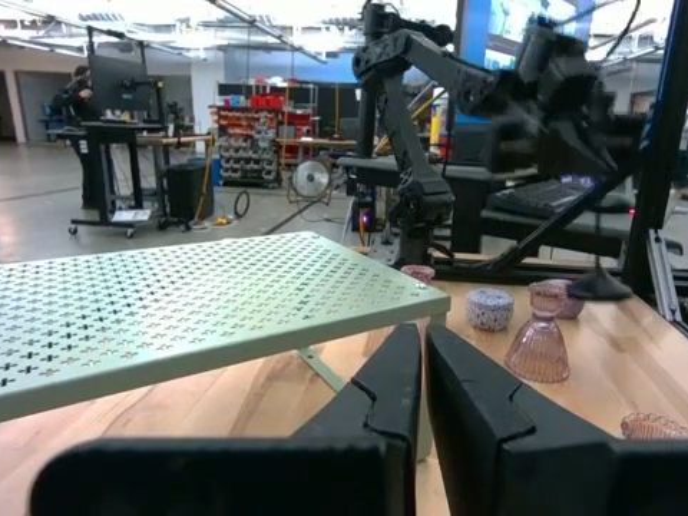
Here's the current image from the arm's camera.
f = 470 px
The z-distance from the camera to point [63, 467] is 0.04 m.
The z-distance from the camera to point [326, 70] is 4.59 m.
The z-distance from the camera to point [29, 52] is 4.63 m.
